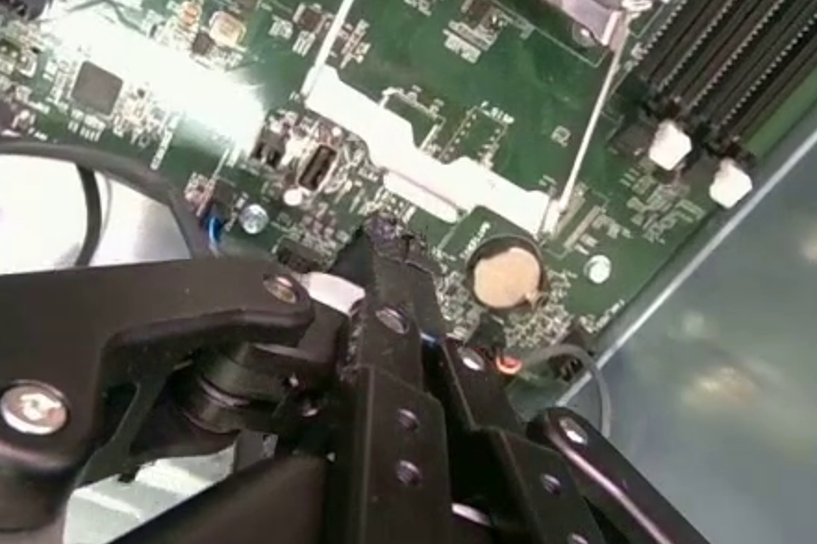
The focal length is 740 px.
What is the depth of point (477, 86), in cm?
18.7
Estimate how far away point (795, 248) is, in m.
0.18
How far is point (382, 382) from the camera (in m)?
0.10
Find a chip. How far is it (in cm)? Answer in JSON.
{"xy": [97, 91], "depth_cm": 18.8}
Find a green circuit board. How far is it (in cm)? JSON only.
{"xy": [175, 39], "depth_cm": 18.1}
